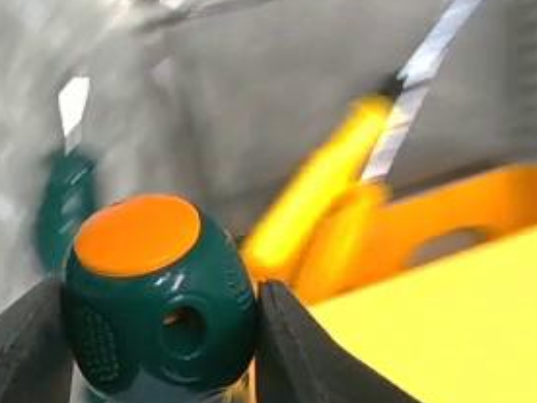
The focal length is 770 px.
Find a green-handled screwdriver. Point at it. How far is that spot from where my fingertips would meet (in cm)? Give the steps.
Where the fingertips would meet: pixel (163, 295), depth ~ 14.9 cm
Green-handled screwdriver: pixel (160, 302), depth ~ 12.6 cm
Forward = object depth - fingertip depth = 12.6 - 14.9 = -2.3 cm
Right of the fingertips ~ 0.0 cm
Down from the fingertips ~ -0.2 cm
Total distance = sqrt(forward**2 + right**2 + down**2) = sqrt((-2.3)**2 + 0.0**2 + (-0.2)**2) = 2.3 cm
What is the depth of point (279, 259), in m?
0.301
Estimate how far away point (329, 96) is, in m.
0.402
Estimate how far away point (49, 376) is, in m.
0.120
